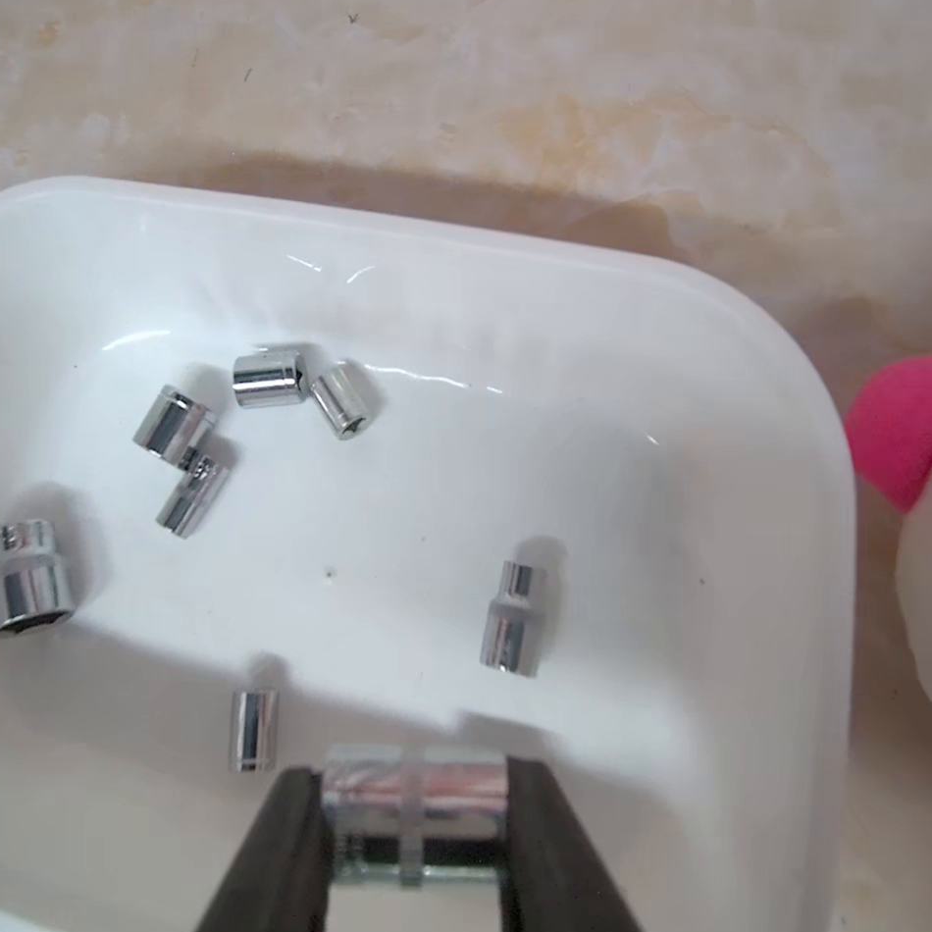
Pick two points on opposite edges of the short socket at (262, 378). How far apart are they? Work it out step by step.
Actual size ≈ 2.4 cm
Edge pixels: (232, 381), (306, 374)
Size in pixels = √((306 − 232)² + (381 − 374)²) = 74 px
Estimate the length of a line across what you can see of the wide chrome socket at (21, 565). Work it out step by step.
Actual size ≈ 3.1 cm
Edge pixels: (14, 523), (33, 627)
Size in pixels = √((33 − 14)² + (627 − 523)²) = 106 px
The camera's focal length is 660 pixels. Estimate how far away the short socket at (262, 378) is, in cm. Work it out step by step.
Depth = focal length × actual size ÷ size in pixels = 660 × 2.4 ÷ 74 = 21.4 cm
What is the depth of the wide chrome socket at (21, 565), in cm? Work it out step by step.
Depth = focal length × actual size ÷ size in pixels = 660 × 3.1 ÷ 106 = 19.3 cm
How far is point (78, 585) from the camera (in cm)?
22.0
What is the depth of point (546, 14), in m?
0.262
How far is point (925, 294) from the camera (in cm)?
21.6
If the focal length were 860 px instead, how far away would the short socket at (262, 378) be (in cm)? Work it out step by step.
Depth = focal length × actual size ÷ size in pixels = 860 × 2.4 ÷ 74 = 27.9 cm
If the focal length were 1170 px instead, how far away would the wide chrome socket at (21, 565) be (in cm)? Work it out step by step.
Depth = focal length × actual size ÷ size in pixels = 1170 × 3.1 ÷ 106 = 34.2 cm
